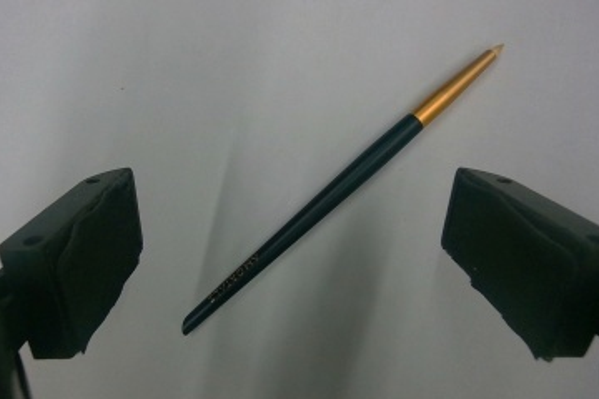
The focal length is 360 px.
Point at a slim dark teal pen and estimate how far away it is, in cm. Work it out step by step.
Location: (313, 206)
Edge pixels: (181, 331), (498, 46)
Size in pixels = √((498 - 181)² + (331 - 46)²) = 426 px
True size ≈ 15.3 cm
Distance = focal length × true size / size in pixels = 360 × 15.3 / 426 = 12.9 cm
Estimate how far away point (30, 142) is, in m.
0.137
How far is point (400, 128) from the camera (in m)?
0.125
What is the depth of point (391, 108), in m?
0.131
